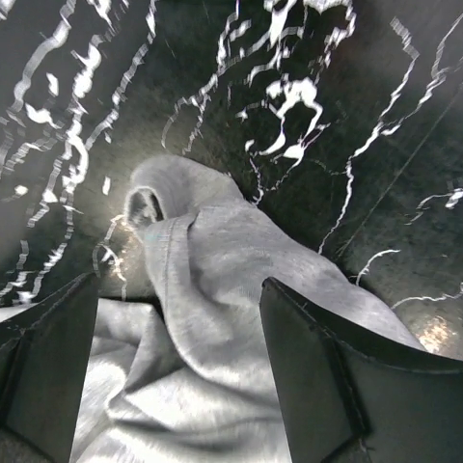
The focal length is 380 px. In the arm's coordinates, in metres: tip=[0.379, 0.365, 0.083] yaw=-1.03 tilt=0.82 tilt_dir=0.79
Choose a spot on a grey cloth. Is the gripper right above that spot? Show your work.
Grey cloth: at (179, 390)
Going straight down, the gripper lands at: (188, 275)
Error right in the image ≈ -0.005 m
Error up in the image ≈ -0.054 m
Image right, in the arm's axes = (cos(yaw), sin(yaw)) = (cos(-1.03), sin(-1.03)) = (0.515, -0.857)
Image up, in the arm's axes = (-sin(yaw), cos(yaw)) = (0.857, 0.515)
Move = error right · image right + error up · image up = -0.005 · (0.515, -0.857) + (-0.054) · (0.857, 0.515) = (-0.049, -0.024) m
New position = tip + move = (0.379, 0.365) + (-0.049, -0.024) = (0.330, 0.341) m
Length of the move = √((-0.049)² + (-0.024)²) = 0.055 m
Lined up (within 0.02 m)? 0.055 ≥ 0.02, so no
